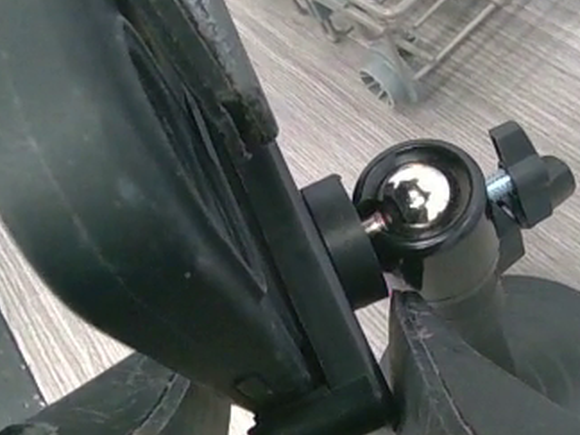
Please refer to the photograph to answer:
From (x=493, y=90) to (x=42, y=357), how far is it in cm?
28.1

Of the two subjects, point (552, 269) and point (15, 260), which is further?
point (15, 260)

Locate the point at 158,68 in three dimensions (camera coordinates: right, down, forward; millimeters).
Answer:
(-13, -15, 73)

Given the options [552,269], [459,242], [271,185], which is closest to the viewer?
[271,185]

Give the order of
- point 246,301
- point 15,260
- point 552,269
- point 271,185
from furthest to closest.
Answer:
1. point 15,260
2. point 552,269
3. point 271,185
4. point 246,301

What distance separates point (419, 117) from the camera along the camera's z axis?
0.36 meters

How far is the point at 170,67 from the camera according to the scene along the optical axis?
0.08 m

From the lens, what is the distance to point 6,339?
406 millimetres

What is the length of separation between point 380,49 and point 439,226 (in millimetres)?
213

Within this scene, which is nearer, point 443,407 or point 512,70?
point 443,407

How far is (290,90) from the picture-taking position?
40.9cm

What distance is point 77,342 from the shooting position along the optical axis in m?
0.39

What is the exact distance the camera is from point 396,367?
130 mm

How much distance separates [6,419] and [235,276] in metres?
0.36

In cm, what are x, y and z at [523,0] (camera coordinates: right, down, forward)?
(12.6, -11.7, 37.2)

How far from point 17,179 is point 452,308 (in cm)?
12.3

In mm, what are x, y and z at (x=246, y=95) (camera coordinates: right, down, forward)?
(-5, -15, 86)

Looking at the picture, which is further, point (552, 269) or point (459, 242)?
point (552, 269)

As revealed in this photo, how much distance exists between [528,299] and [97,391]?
9.27 inches

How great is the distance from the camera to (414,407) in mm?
102

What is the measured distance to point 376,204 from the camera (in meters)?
0.15

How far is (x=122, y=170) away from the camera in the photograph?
0.176 feet
